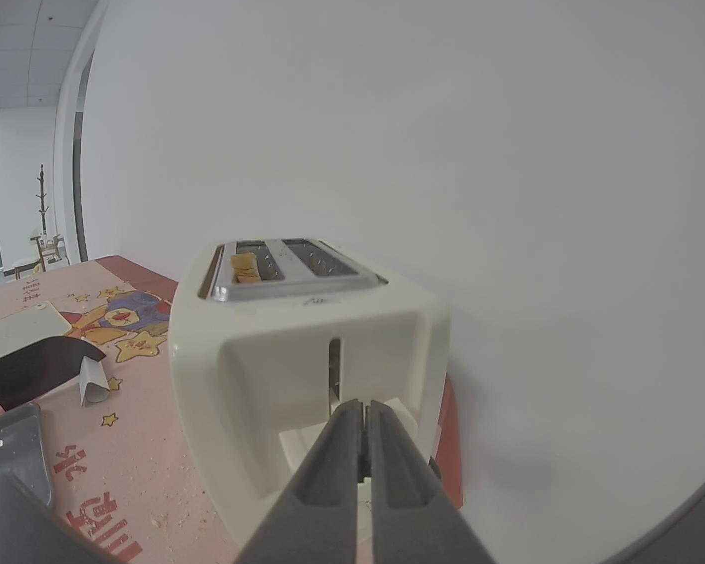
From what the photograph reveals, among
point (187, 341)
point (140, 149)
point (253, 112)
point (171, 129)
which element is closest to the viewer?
point (187, 341)

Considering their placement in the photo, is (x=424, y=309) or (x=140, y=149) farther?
(x=140, y=149)

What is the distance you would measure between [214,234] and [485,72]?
0.488 metres

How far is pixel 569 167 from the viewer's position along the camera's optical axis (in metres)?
0.187

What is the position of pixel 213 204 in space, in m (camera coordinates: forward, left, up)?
(0.435, 0.258, 0.141)

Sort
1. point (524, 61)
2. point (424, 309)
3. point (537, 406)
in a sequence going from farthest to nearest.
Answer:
point (537, 406) > point (524, 61) > point (424, 309)

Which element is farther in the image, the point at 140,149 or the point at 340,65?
the point at 140,149

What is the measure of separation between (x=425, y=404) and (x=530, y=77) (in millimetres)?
306

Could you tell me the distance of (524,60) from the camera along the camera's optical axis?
17.6cm

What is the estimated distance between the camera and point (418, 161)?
0.258 m

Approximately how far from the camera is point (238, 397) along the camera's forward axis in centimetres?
7.5

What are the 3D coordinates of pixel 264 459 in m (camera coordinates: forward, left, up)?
(0.083, 0.033, -0.066)

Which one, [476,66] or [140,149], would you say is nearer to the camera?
[476,66]

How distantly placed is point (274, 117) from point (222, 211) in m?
0.189

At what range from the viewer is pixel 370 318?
3.71 inches

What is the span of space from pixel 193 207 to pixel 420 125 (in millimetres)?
457

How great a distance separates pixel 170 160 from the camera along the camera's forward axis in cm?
48.9

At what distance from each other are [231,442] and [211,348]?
0.110ft

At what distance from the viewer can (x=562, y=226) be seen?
0.203m

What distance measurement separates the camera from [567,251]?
20.6 cm

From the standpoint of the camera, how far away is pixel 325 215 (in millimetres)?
329

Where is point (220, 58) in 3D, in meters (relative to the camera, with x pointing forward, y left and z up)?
(0.356, 0.255, 0.415)

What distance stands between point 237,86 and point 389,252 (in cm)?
38.4
